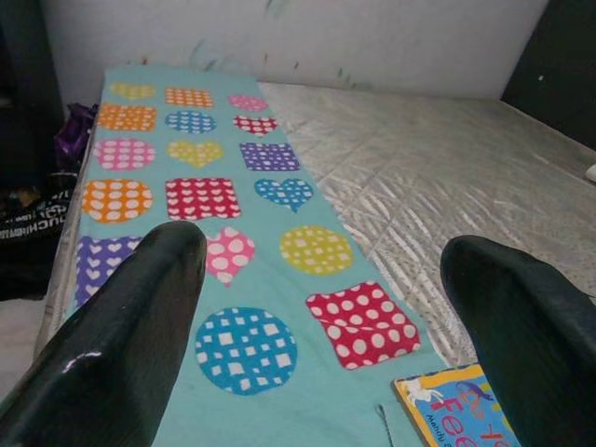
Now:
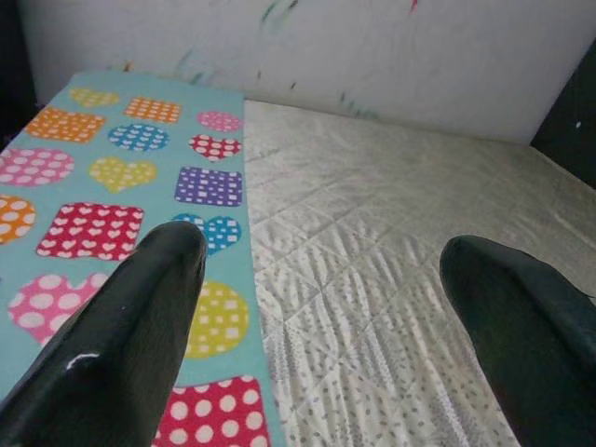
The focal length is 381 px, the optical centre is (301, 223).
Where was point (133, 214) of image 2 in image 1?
[224, 183]
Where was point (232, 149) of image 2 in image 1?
[270, 125]
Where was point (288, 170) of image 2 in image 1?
[321, 138]
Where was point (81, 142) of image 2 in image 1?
[147, 130]
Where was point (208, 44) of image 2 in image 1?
[219, 33]
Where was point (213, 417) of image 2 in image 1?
[357, 309]
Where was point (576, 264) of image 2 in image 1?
[561, 188]
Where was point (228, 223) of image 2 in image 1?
[298, 183]
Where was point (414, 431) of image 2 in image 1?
hidden
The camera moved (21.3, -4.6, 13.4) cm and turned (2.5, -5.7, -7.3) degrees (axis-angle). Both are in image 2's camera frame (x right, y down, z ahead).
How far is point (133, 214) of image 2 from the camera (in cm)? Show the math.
In image 1: (224, 183)
Lens distortion: small
Without the rotation = (224, 183) rotated by (-2.5, 5.7, 7.3) degrees = (267, 193)
Disparity in x = 267 - 133 = 134 px
Pixels from centre = 267 - 301 = -34 px
Depth = (focal length * move right - pixels from centre * move ahead) / disparity = (381 * 21.3 - (-34) * 13.4) / 134 = (8115.3 - (-455.6)) / 134 = 8570.9 / 134 = 64.0 cm
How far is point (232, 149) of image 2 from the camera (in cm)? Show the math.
In image 1: (270, 125)
Lens distortion: small
Without the rotation = (270, 125) rotated by (-2.5, 5.7, 7.3) degrees = (319, 142)
Disparity in x = 319 - 232 = 87 px
Pixels from centre = 319 - 301 = 18 px
Depth = (focal length * move right - pixels from centre * move ahead) / disparity = (381 * 21.3 - 18 * 13.4) / 87 = (8115.3 - 241.2) / 87 = 7874.1 / 87 = 90.5 cm
